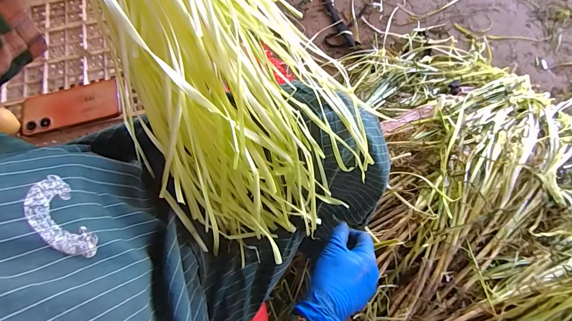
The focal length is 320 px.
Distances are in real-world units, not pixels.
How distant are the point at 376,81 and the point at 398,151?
0.275 metres

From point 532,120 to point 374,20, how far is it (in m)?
0.510

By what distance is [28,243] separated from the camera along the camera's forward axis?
0.200 metres

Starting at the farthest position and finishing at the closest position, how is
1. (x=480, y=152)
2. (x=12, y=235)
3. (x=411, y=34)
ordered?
(x=411, y=34) → (x=480, y=152) → (x=12, y=235)

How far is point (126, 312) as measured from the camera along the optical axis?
0.758 feet

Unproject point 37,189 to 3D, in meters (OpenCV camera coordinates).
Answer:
(-0.169, 0.020, 0.218)

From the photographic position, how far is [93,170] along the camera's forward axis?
281 mm

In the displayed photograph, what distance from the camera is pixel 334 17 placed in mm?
946

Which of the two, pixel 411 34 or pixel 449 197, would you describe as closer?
pixel 449 197

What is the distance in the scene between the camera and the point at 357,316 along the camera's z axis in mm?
528

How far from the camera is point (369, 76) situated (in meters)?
0.831

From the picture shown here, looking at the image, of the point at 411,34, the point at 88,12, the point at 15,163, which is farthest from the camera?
the point at 411,34

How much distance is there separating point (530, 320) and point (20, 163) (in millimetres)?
644

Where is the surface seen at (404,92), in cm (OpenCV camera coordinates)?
(30.7, -17.7, 83.0)

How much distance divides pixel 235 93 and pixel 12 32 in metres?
0.233

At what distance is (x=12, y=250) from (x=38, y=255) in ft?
0.049

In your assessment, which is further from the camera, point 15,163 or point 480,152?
point 480,152

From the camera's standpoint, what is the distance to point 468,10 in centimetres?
94.4

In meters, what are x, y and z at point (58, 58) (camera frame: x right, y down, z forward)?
(-0.423, -0.190, 0.596)

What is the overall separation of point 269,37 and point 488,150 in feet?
1.507

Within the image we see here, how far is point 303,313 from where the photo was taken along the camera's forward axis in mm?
313

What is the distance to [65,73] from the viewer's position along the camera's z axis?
0.590 meters
